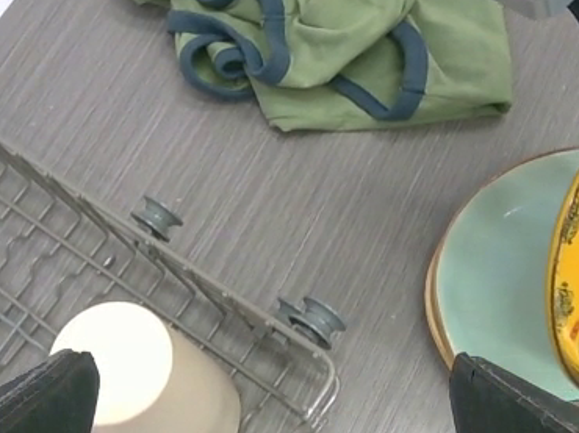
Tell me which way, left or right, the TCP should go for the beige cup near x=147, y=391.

The answer is left.

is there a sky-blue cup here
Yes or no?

No

